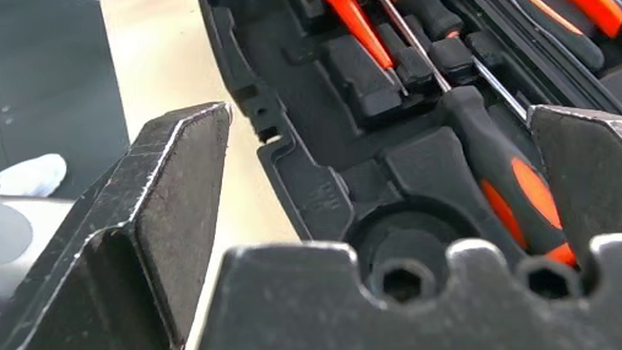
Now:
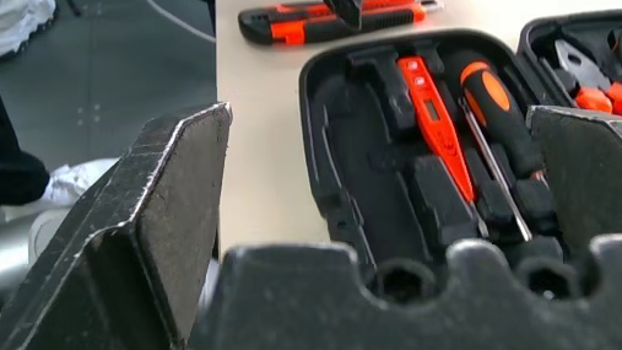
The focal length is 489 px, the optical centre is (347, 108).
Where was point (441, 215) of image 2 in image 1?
[362, 87]
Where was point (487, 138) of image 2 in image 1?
[399, 10]
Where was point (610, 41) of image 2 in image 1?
out of view
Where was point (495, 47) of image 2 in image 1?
out of view
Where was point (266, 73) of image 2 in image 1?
out of view
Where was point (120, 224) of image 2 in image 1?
on the gripper
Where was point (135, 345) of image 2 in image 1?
on the gripper
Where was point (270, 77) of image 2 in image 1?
out of view
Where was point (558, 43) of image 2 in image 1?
out of view
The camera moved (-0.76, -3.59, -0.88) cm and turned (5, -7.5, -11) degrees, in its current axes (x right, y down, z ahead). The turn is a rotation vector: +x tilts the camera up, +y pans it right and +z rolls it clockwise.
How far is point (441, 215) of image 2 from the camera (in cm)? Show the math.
Match in image 1: (362, 87)
Lens distortion: small
With the camera's turn undone = (362, 87) rotated by (-5, 7.5, 11) degrees = (426, 139)
Shift in y = 139 - 215 = -76 px
Pixels from centre = 139 - 108 = 31 px
Depth = (focal length × move down - pixels from centre × move ahead) / shift = (489 × (-3.59) - 31 × (-0.88)) / (-76) = (-1755.51 - (-27.28)) / (-76) = -1728.23 / (-76) = 22.7 cm
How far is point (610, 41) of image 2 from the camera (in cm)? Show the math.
Match in image 1: out of view, so can't triangulate
Estimated depth ≈ 32.1 cm
